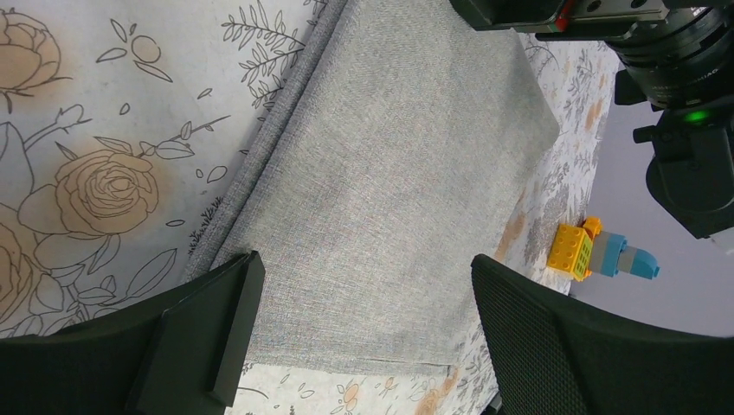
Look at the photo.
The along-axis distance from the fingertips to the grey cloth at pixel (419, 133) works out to 3.7 inches.
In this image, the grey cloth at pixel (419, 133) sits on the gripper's right.
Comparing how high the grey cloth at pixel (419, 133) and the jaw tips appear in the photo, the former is higher.
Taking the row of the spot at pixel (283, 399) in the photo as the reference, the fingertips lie above it.
